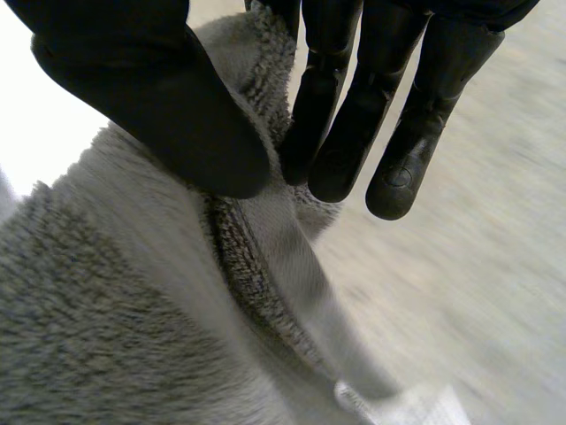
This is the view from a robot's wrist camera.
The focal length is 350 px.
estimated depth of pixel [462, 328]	51.0 centimeters.
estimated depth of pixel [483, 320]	50.0 centimeters.
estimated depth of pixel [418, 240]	54.3 centimeters.
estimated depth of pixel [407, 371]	53.8 centimeters.
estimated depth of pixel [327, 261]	60.2 centimeters.
